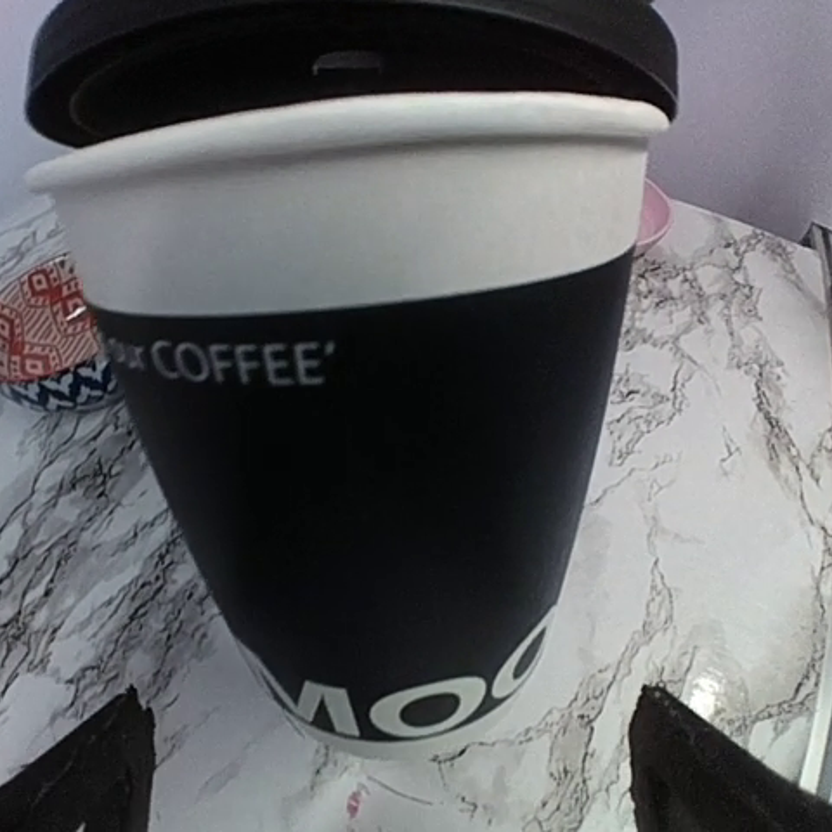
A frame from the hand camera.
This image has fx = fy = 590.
> If the picture were reflected across its vertical centre line, is the cup at (357, 299) then to the right or left of the black lid at (122, 68)?
Left.
> With the camera looking straight north, which compass direction, east or west, leads from the cup at (357, 299) toward the black lid at (122, 68)?
West.
> In a y-up frame laid over the photo, is the y component of the offset vector from the cup at (357, 299) toward the black lid at (122, 68) positive or negative?
Positive.
